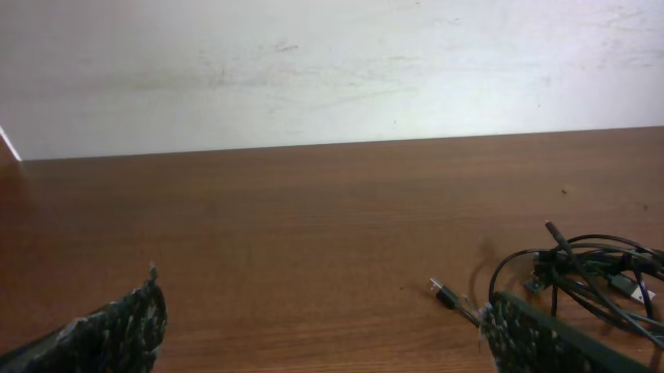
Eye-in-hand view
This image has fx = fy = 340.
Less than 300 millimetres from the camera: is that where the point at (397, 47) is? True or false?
false
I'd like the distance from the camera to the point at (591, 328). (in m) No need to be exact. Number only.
0.27
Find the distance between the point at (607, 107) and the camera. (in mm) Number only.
611
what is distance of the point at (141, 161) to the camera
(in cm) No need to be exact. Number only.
59
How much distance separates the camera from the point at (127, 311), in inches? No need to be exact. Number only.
3
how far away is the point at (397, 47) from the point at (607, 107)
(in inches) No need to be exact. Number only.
16
